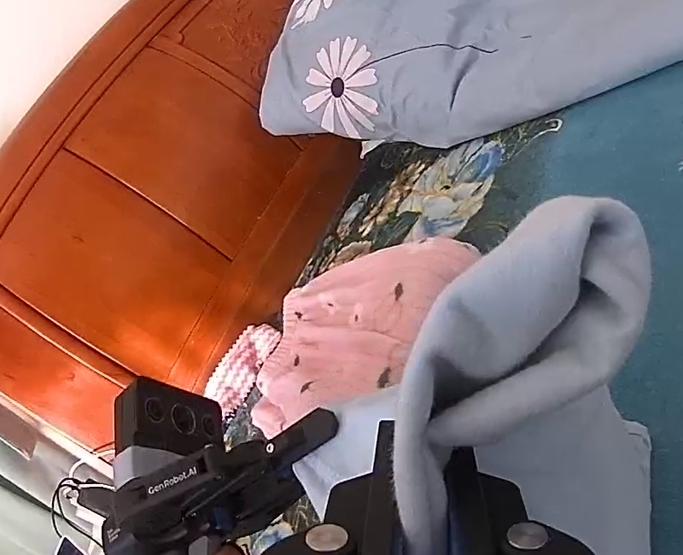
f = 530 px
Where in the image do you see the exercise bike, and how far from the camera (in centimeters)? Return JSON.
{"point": null, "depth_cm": null}

Where along the depth axis is the orange wooden headboard at pixel (x=119, y=192), counting from the camera? (in centimeters) No need to be exact. Return JSON.
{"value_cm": 86}

